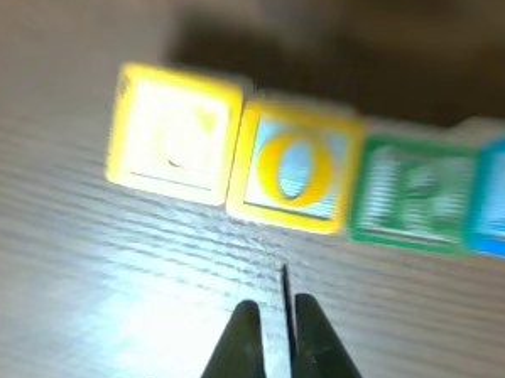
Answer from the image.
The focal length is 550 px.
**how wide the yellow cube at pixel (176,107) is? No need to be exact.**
3cm

